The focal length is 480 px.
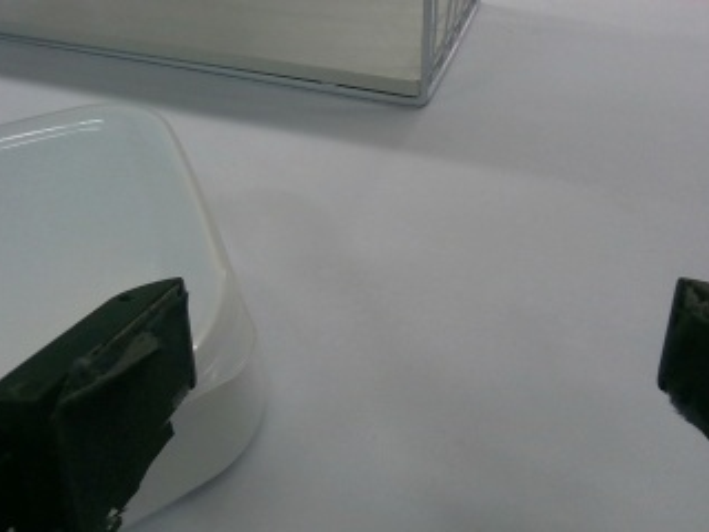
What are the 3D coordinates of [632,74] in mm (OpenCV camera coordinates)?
(170, -117, 284)

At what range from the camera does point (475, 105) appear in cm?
27.4

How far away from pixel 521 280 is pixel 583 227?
43 mm

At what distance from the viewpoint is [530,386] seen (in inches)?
6.37

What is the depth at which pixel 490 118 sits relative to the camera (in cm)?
26.5

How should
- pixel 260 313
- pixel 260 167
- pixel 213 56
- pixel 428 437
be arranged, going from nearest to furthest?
pixel 428 437, pixel 260 313, pixel 260 167, pixel 213 56

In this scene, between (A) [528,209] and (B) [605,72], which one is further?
(B) [605,72]

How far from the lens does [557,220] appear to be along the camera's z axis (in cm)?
21.1

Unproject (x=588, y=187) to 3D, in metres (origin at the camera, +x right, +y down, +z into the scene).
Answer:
(0.111, -0.038, 0.223)

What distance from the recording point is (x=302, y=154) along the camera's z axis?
25.6 cm

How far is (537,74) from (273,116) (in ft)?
0.53

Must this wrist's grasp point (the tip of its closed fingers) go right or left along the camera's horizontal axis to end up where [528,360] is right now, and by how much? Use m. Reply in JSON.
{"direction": "right", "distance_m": 0.047}

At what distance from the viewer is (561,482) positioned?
0.464ft

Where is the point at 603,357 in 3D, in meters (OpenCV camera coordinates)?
(0.089, 0.033, 0.166)

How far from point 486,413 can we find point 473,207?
0.10 m

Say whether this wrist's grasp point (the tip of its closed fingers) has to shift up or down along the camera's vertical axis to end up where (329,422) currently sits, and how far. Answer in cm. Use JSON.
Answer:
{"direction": "down", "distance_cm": 4.5}

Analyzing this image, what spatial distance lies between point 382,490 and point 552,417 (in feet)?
0.20

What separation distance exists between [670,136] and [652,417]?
0.17m

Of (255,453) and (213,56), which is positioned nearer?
(255,453)

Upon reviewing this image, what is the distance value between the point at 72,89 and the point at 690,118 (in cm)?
37.1

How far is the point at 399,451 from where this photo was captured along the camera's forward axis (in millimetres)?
152

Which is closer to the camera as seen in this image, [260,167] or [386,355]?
[386,355]

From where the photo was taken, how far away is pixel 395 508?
142 mm

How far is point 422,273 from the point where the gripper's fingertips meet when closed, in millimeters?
87

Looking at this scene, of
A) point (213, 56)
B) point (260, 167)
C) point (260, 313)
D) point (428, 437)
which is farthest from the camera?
point (213, 56)

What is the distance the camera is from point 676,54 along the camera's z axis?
29.4 centimetres

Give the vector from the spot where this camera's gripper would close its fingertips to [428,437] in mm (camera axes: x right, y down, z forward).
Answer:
(9, 49, 42)
